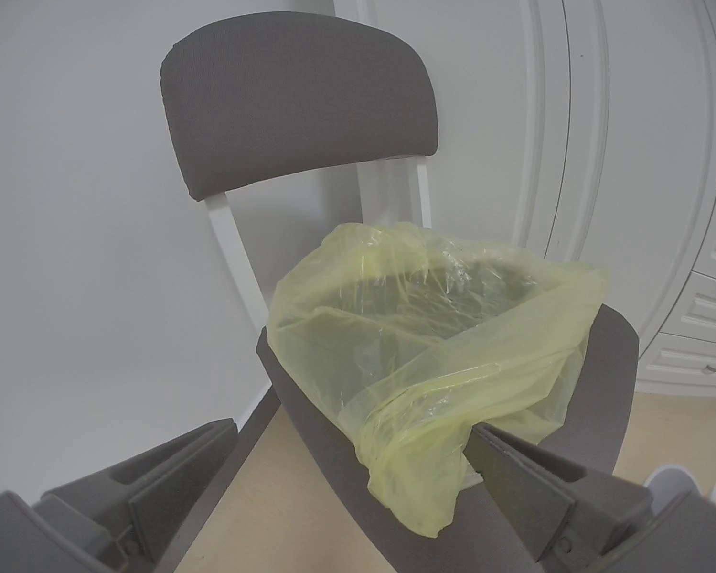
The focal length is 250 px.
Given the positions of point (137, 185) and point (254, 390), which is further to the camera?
point (254, 390)

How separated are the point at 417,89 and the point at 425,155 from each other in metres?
0.11

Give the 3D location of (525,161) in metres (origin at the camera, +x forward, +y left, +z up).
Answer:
(0.364, -0.295, 0.223)

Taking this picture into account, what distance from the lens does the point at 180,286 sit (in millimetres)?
377

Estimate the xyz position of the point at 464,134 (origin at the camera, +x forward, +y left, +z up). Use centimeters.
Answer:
(38.1, -18.7, 26.9)

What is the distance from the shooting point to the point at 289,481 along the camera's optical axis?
0.48 m

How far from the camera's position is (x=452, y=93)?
348mm

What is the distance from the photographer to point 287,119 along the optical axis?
0.23 metres

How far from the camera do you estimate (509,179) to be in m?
0.39

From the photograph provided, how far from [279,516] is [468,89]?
36.39 inches

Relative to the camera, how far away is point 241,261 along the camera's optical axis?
0.916 feet

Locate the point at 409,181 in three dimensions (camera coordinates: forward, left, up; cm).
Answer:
(42.8, -9.4, 19.1)

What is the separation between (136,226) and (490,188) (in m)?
0.60

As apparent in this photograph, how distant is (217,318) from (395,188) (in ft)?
1.47

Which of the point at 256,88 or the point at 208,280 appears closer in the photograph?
the point at 256,88

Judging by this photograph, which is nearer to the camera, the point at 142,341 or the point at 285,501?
the point at 142,341

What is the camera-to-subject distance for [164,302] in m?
0.35

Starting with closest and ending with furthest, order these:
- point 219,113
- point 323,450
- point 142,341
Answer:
point 323,450 → point 219,113 → point 142,341

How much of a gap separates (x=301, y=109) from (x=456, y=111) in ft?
0.93

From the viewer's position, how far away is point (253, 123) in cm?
21.4

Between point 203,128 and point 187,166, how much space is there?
40mm

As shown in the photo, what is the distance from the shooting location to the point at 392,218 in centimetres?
52.8

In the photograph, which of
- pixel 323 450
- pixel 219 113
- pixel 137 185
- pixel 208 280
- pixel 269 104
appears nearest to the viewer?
pixel 323 450
